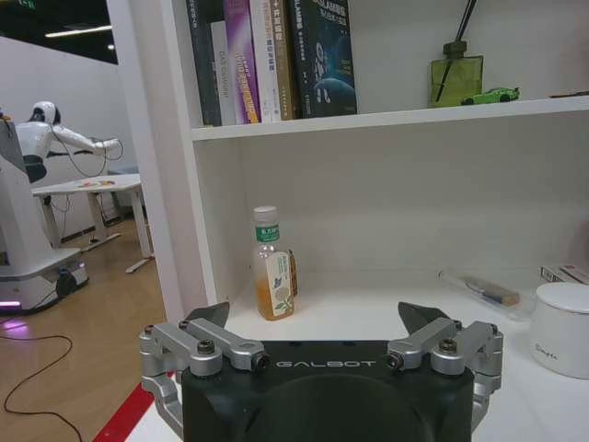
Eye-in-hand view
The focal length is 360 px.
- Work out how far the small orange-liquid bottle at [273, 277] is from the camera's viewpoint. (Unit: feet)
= 2.0
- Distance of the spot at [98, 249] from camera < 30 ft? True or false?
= true
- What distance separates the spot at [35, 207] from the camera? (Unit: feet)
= 8.0
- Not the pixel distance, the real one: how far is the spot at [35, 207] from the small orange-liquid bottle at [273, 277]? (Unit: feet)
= 8.3
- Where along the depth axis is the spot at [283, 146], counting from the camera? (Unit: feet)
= 2.5
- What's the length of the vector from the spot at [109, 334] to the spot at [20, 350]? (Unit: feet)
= 1.5
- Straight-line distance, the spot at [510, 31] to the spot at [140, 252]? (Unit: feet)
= 11.5
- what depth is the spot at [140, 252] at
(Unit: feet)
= 11.5
